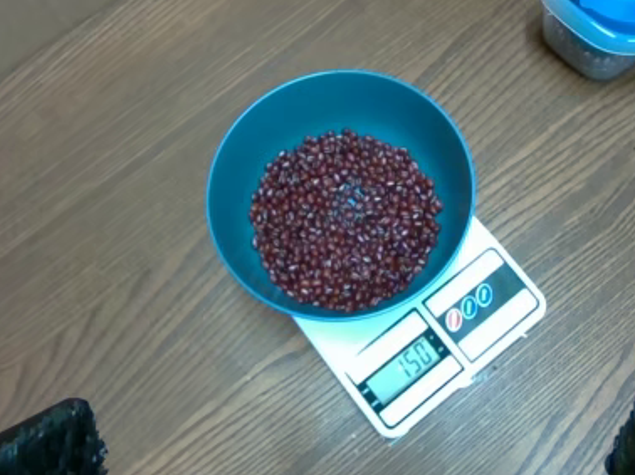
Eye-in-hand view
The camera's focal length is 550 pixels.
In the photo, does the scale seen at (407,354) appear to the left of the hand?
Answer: no
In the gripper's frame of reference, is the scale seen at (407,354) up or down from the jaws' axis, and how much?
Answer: 0.173 m down
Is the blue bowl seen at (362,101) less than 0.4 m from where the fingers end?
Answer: yes
